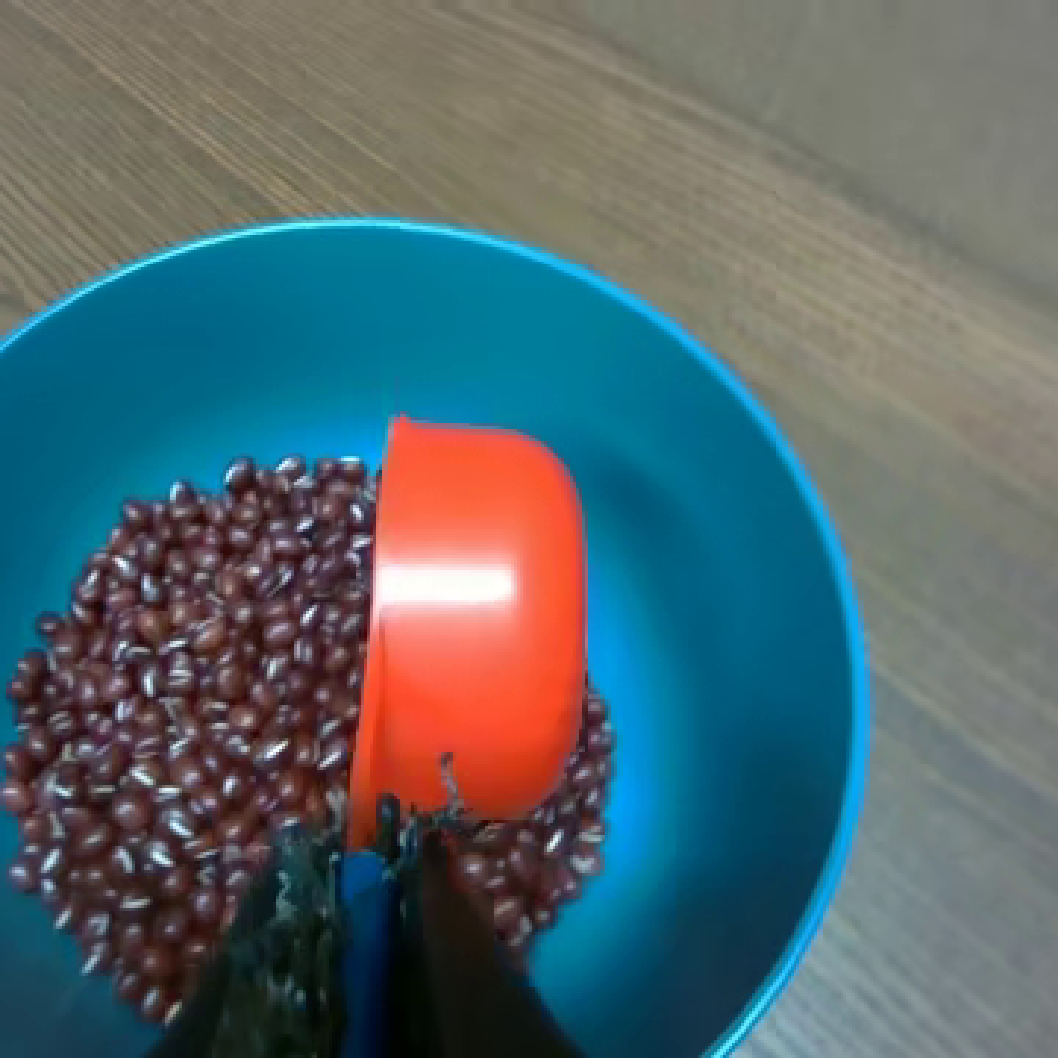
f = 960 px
Need to know how long the scoop near <471, 636> is before moving on. (in inches) Digits only.
2.1
How far away does the bowl near <724, 504> sit from the point where this was shot? (in inches) Digits only.
7.1
Can you tell how far the scoop near <471, 636> is from the camera? (in inches) Digits only.
4.8
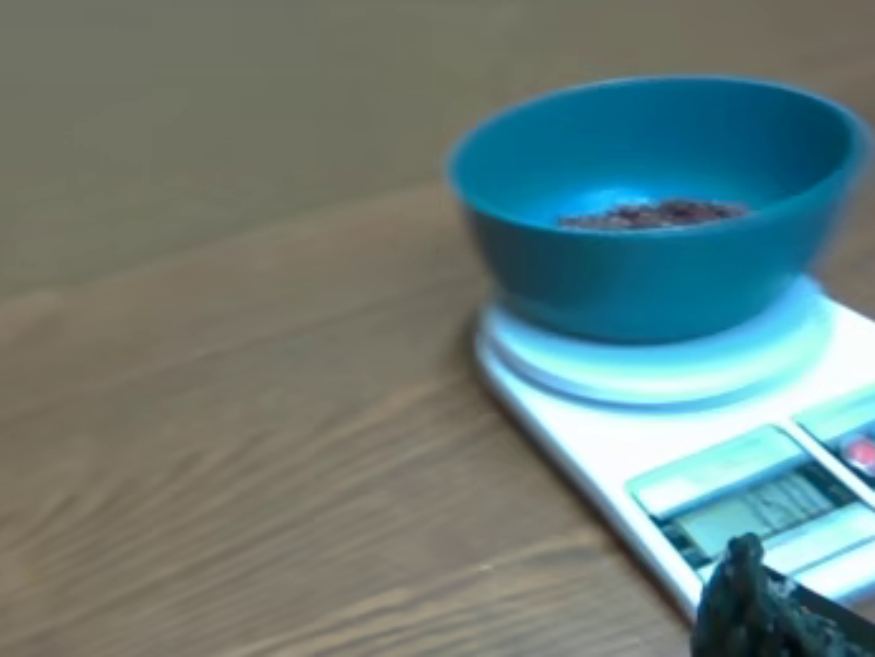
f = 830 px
How far away does the bowl near <658, 262> sit from the point where this was shot? (in inches) Digits only.
11.7
